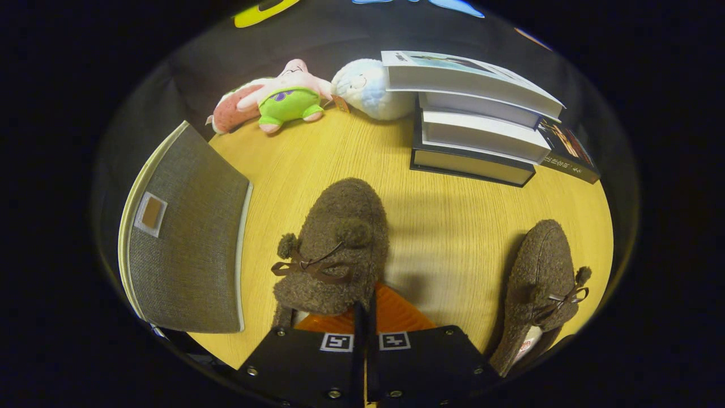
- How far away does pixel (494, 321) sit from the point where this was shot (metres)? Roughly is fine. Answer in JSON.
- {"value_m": 0.13}
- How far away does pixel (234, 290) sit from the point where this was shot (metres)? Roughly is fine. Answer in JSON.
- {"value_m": 0.18}
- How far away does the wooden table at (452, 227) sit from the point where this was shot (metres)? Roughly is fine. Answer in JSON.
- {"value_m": 0.19}
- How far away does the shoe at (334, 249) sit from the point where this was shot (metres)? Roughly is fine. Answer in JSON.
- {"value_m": 0.12}
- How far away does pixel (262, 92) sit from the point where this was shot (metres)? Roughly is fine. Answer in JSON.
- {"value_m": 0.26}
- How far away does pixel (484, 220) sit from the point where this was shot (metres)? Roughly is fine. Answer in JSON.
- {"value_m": 0.18}
